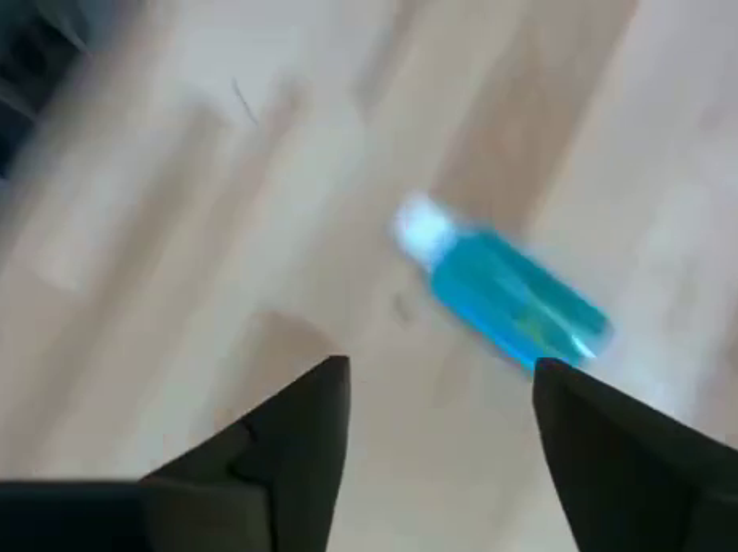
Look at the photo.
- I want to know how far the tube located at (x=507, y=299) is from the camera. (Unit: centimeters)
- 20.2 centimeters.
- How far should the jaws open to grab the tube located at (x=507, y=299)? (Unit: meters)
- 0.037 meters.
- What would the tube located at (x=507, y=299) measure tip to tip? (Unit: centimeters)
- 9.9 centimeters.
